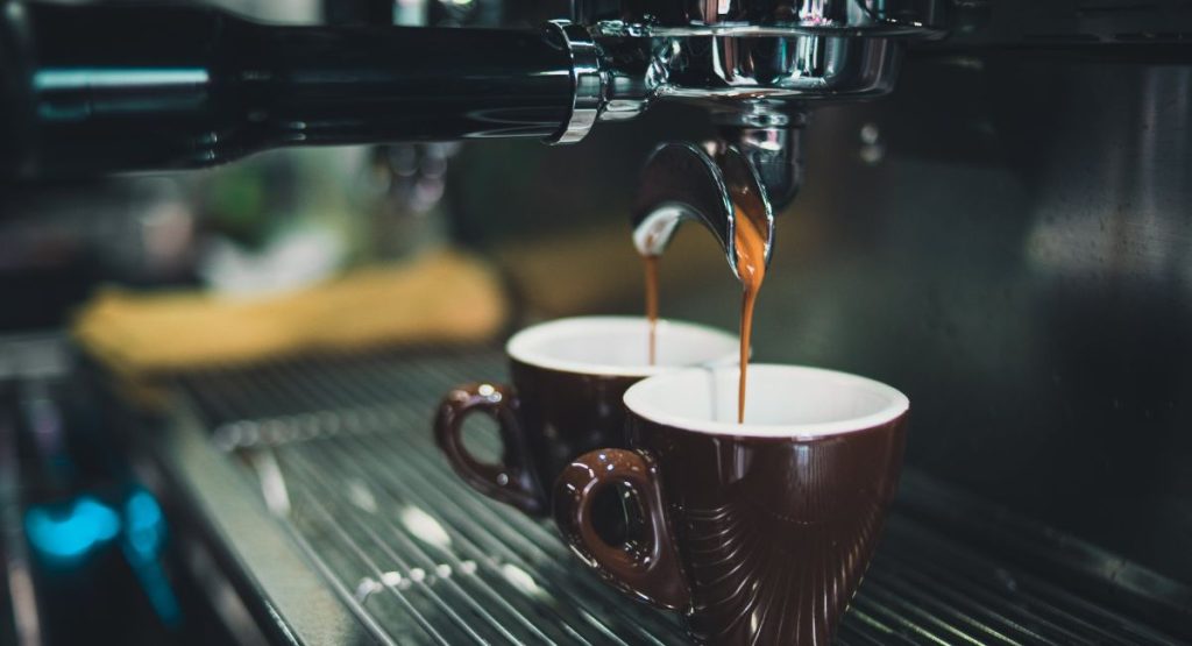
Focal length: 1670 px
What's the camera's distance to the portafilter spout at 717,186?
about 15.4in
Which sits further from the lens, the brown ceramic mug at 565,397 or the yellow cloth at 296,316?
the yellow cloth
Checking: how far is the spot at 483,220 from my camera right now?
about 29.4in
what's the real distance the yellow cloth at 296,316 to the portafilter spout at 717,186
about 12.8in
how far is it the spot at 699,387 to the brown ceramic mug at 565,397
about 1.4in
